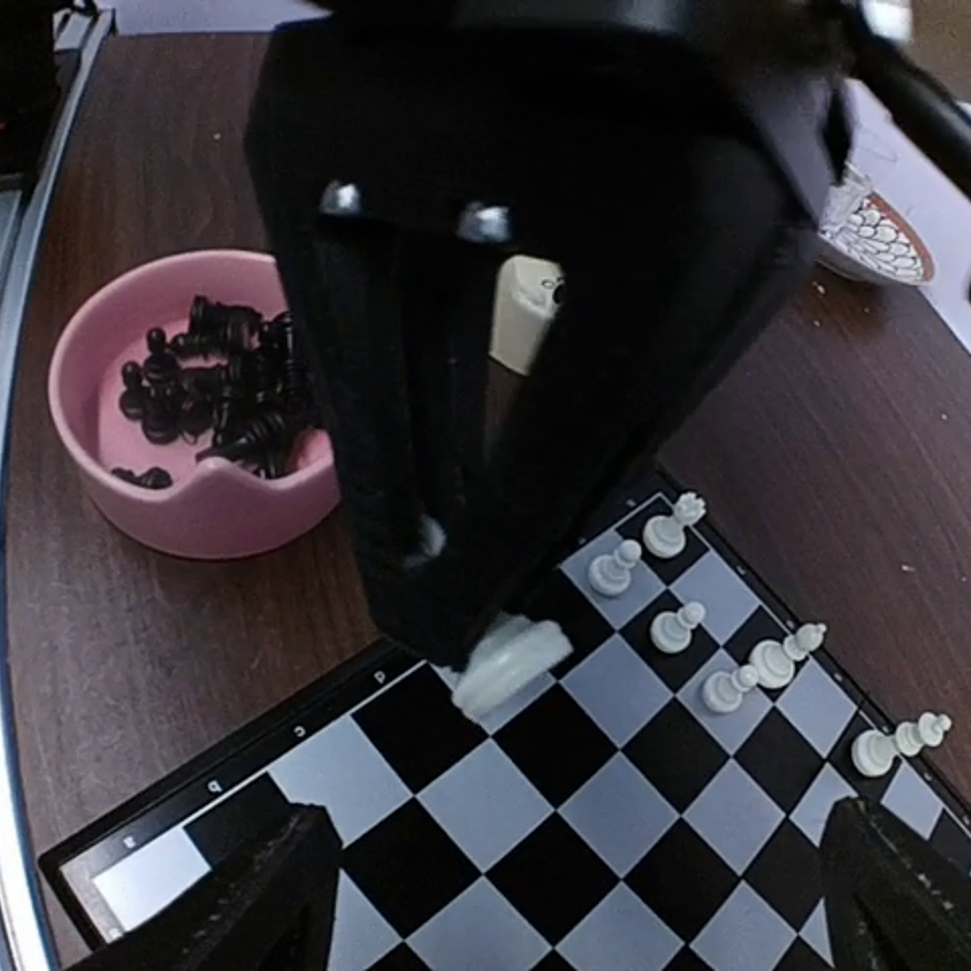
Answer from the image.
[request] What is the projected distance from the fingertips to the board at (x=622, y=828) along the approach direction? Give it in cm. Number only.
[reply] 7.8
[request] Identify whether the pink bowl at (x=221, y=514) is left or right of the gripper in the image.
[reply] left
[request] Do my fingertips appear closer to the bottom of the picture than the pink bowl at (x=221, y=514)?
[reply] yes
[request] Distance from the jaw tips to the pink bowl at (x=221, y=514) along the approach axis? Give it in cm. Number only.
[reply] 11.2
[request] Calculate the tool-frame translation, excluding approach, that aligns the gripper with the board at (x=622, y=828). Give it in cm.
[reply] right 1.5, down 9.7
